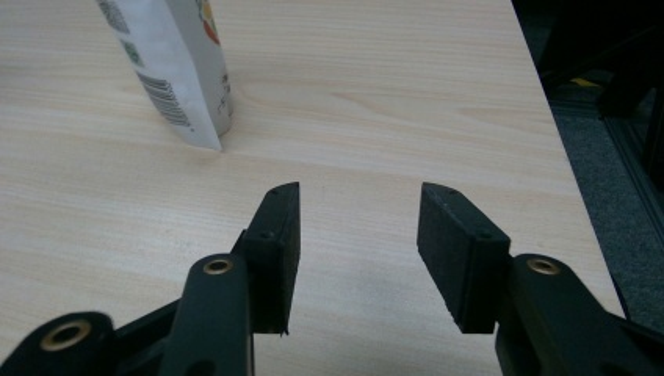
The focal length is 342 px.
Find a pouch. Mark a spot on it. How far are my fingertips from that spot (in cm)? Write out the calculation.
Where the fingertips would meet: at (358, 208), depth ~ 11.2 cm
Pouch: at (177, 64), depth ~ 16.3 cm
Forward = object depth - fingertip depth = 16.3 - 11.2 = 5.1 cm
Right of the fingertips ~ -8.3 cm
Down from the fingertips ~ -6.6 cm
Straight-line distance = sqrt(forward**2 + right**2 + down**2) = sqrt(5.1**2 + (-8.3)**2 + (-6.6)**2) = 11.8 cm
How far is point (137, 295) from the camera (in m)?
0.147
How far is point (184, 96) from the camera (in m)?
0.176
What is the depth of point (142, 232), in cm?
16.9
